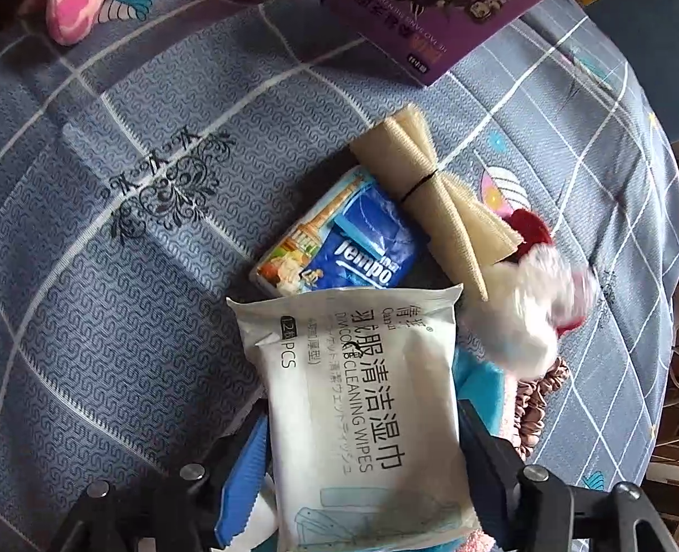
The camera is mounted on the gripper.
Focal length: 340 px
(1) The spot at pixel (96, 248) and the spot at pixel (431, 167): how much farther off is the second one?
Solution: 3.1 centimetres.
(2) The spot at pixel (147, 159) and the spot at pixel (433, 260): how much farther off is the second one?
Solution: 4.4 centimetres.
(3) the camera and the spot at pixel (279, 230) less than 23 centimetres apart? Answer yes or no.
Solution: Yes.
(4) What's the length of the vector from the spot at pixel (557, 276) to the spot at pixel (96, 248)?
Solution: 22.3 centimetres.
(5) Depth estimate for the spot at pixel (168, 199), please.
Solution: 14.1 centimetres.
